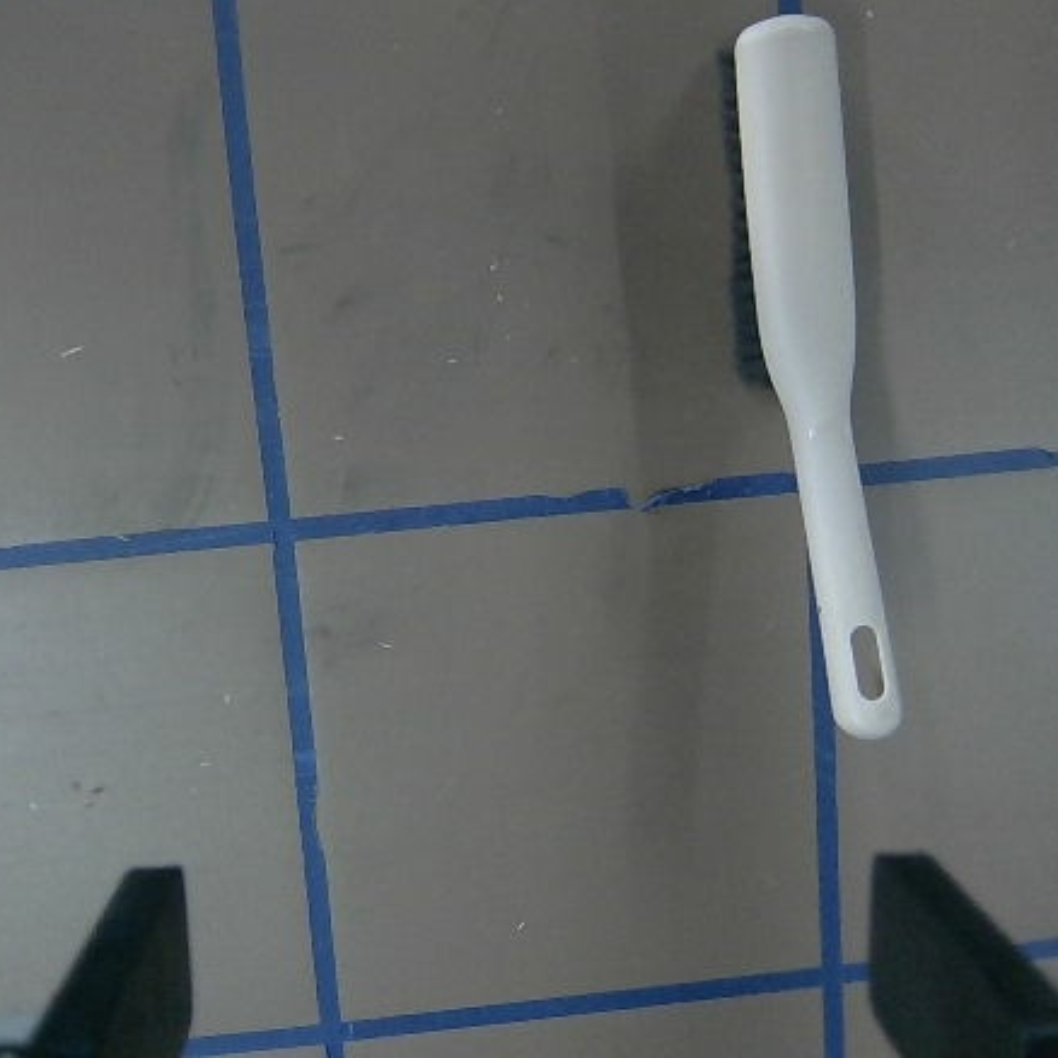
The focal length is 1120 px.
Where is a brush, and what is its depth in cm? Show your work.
Pixel: (788, 170)
Edges: (769, 19), (838, 726)
Span in pixels = √((838 − 769)² + (726 − 19)²) = 710 px
True span ≈ 26.9 cm
Distance = focal length × true span ÷ span in pixels = 1120 × 26.9 ÷ 710 = 42.4 cm
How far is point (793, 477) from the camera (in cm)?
49.7
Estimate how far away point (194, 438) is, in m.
0.482
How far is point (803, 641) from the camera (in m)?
0.508
